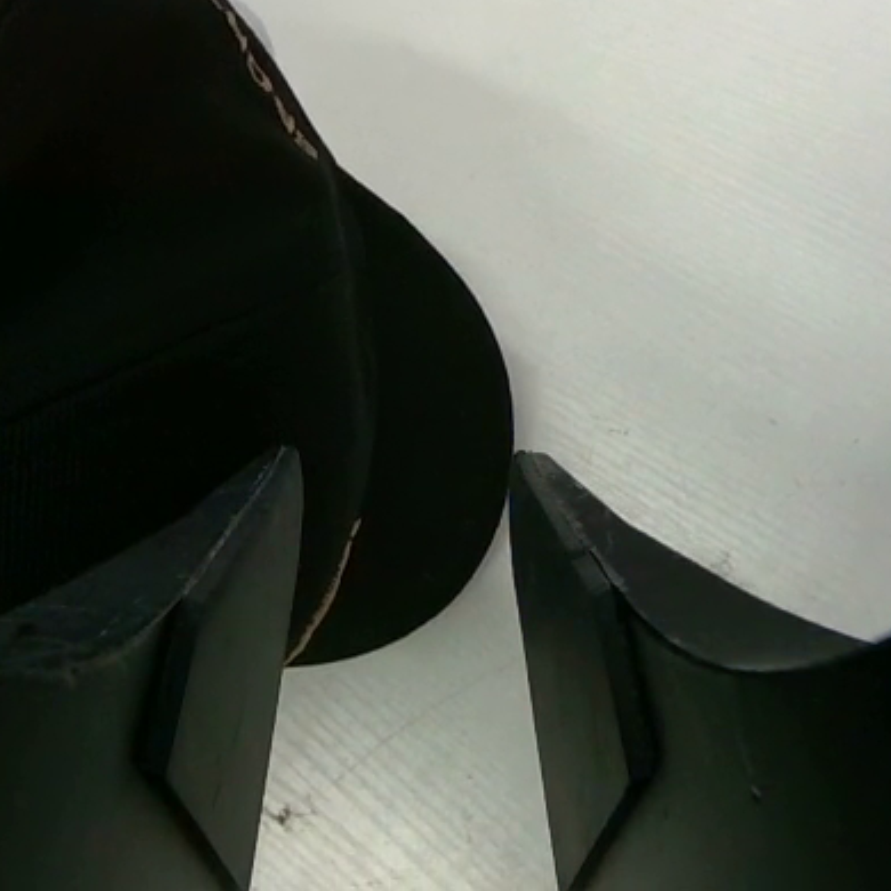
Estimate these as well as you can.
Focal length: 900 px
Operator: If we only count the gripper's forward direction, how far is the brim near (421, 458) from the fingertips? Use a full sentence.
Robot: Along the gripper's pointing direction, the brim near (421, 458) lies ahead of the fingertips by 7.6 cm.
